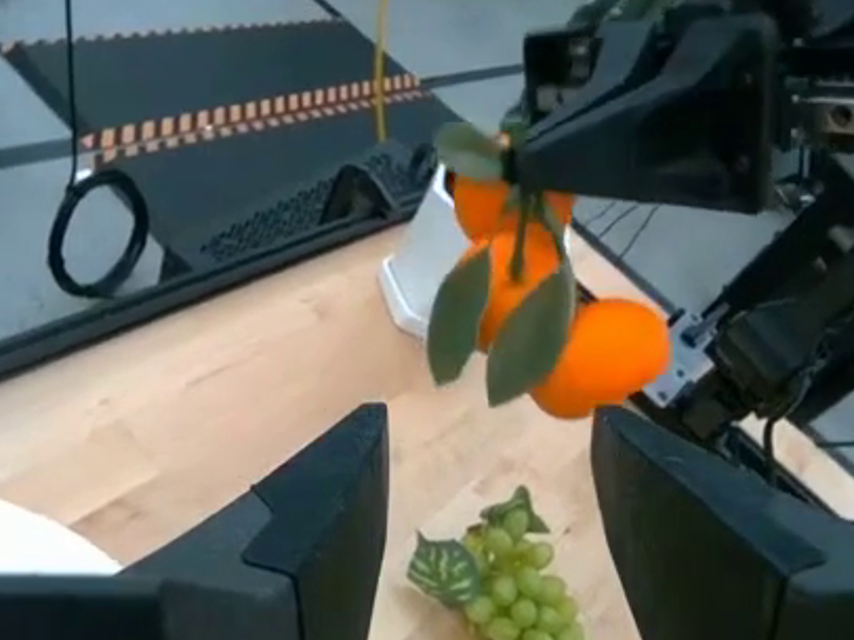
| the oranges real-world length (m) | 0.040 |
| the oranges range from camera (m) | 0.196 |
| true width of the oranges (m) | 0.026 |
